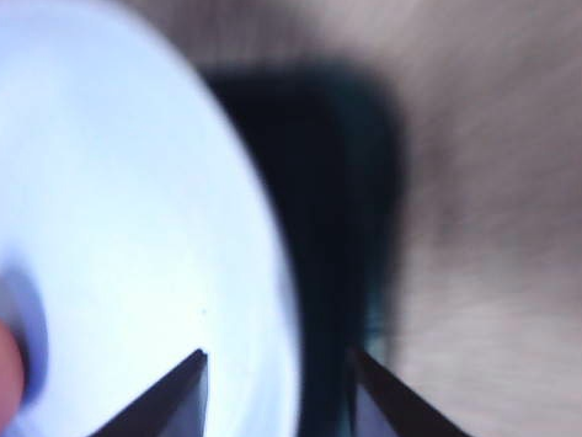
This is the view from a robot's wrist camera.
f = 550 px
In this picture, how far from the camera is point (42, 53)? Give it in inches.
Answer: 7.2 in
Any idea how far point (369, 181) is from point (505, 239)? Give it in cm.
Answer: 3.7 cm
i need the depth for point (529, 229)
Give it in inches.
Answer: 5.4 in
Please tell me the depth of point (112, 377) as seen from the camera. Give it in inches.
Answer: 8.1 in
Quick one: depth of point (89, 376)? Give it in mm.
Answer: 212 mm
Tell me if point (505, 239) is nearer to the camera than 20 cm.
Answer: Yes
